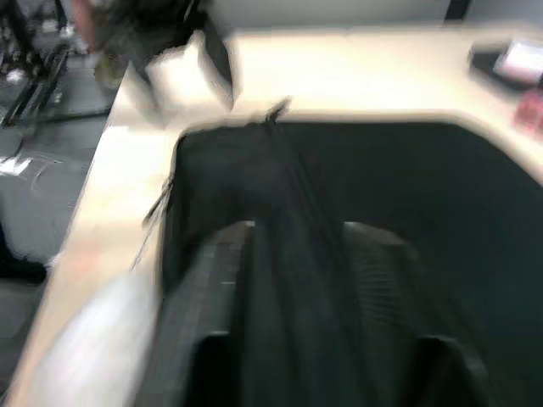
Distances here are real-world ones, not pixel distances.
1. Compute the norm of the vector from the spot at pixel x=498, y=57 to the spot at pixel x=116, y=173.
55.3 centimetres
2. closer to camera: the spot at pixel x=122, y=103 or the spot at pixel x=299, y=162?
the spot at pixel x=299, y=162
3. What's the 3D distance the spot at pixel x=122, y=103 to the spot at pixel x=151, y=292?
26.6 centimetres
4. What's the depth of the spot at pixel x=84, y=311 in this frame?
18.7 centimetres
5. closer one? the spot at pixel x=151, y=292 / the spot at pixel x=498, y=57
the spot at pixel x=151, y=292
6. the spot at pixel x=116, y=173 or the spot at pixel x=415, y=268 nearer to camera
the spot at pixel x=415, y=268
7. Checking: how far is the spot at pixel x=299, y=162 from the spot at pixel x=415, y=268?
21.7 centimetres
